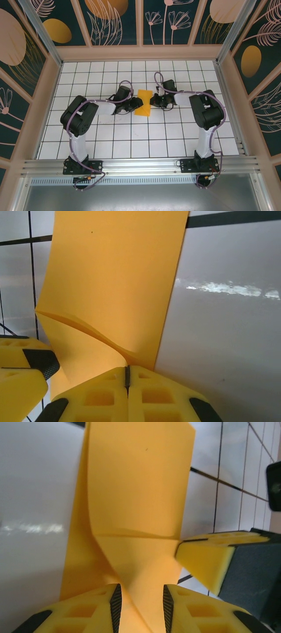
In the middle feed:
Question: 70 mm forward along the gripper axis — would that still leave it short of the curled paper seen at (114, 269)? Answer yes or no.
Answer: No

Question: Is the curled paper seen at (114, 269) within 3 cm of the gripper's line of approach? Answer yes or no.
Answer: No

